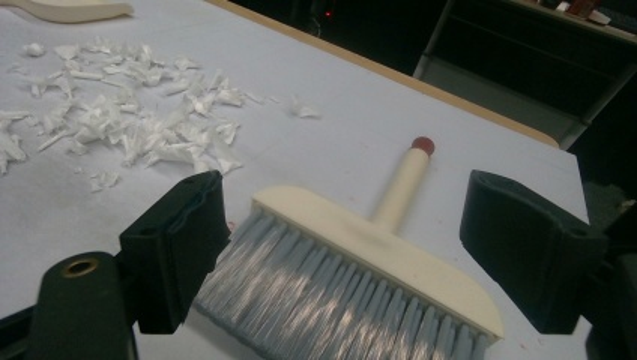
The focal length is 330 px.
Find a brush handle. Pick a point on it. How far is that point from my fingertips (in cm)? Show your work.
Where the fingertips would meet: at (343, 198), depth: about 11.2 cm
Brush handle: at (394, 203), depth: about 25.1 cm
Forward = object depth - fingertip depth = 25.1 - 11.2 = 13.9 cm
Right of the fingertips: about 5.0 cm
Down from the fingertips: about 1.2 cm
Straight-line distance = sqrt(forward^2 + right^2 + down^2) = sqrt(13.9^2 + 5.0^2 + 1.2^2) = 14.8 cm
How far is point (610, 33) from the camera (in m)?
1.271
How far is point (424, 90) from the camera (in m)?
0.510
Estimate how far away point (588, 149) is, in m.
1.522
